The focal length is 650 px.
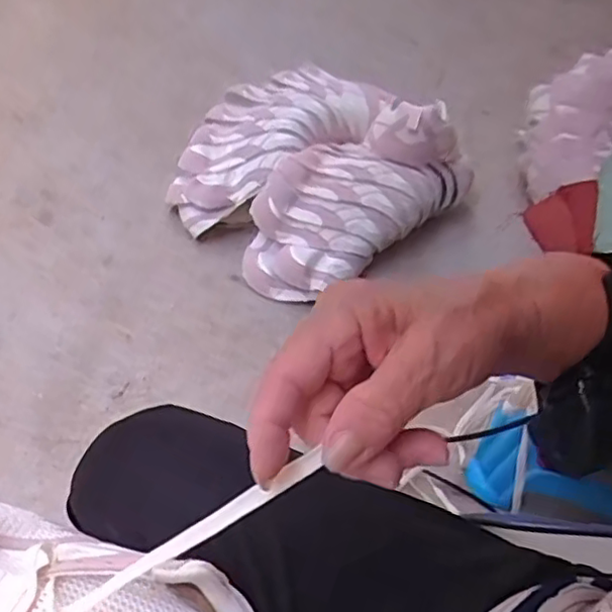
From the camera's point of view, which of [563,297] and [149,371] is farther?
[149,371]

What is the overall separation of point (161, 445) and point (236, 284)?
636mm

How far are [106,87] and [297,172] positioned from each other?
0.473 metres

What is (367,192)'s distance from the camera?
3.264 ft

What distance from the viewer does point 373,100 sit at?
111.9 centimetres

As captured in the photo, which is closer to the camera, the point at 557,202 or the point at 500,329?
the point at 500,329

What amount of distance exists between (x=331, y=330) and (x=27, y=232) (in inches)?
36.86

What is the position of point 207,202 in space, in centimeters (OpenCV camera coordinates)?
(-15.7, -16.2, 103.7)

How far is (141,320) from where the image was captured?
3.160 feet

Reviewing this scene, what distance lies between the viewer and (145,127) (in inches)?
48.79

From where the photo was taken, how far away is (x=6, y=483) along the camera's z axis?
2.601ft

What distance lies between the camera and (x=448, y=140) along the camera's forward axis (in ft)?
3.374

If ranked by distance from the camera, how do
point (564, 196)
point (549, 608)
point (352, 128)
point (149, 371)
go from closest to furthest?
point (549, 608) → point (564, 196) → point (149, 371) → point (352, 128)

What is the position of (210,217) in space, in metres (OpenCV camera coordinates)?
(-0.153, -0.139, 1.042)

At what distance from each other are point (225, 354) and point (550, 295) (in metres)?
0.710

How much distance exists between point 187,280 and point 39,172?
35.2cm

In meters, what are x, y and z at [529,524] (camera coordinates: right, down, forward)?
(0.182, 0.178, 0.524)

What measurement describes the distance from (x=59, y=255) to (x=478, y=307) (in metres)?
0.906

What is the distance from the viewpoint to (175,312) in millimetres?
967

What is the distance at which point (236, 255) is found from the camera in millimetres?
1051

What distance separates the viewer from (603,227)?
68.7cm

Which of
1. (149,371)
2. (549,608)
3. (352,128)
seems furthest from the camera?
(352,128)

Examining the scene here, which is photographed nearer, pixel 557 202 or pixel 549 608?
pixel 549 608
